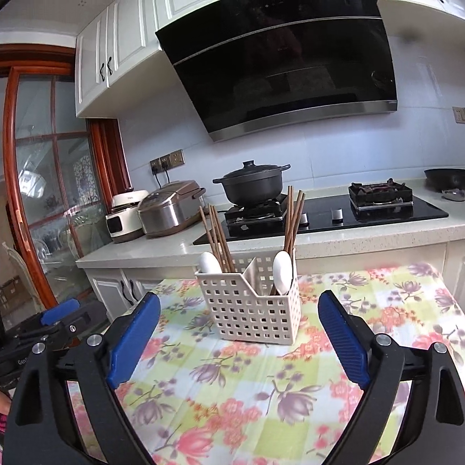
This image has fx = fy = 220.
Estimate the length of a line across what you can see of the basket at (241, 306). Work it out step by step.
Actual span ≈ 15.6 cm
Opposite edges: (245, 253), (251, 341)
Span in the image = √((251 - 245)² + (341 - 253)²) = 88 px
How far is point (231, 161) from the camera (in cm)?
109.8
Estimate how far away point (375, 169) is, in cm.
86.9
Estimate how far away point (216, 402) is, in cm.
24.8
